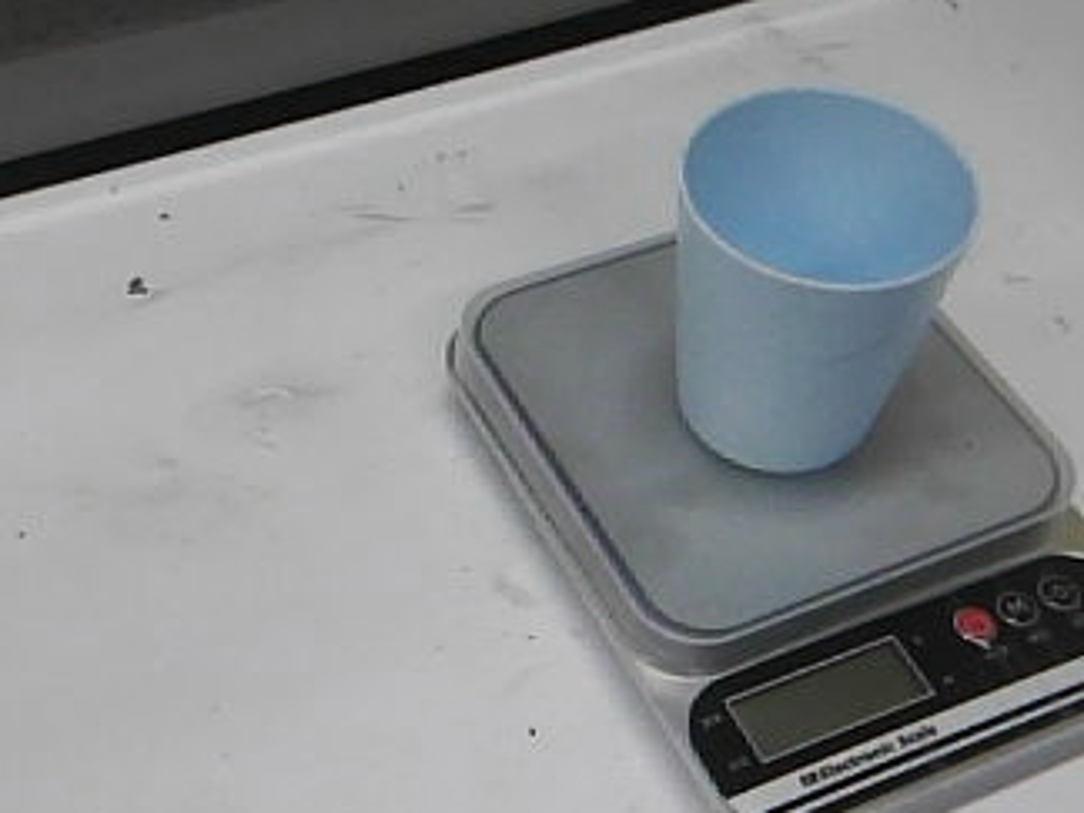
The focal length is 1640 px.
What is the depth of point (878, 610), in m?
0.453
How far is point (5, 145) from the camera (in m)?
0.568
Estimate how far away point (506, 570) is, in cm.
48.4
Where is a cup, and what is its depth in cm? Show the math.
Pixel: (821, 202)
Edges: (826, 92), (826, 466)
Apparent span = 466 - 92 = 374 px
Actual span ≈ 9.9 cm
Depth = focal length × actual span / apparent span = 1640 × 9.9 / 374 = 43.4 cm
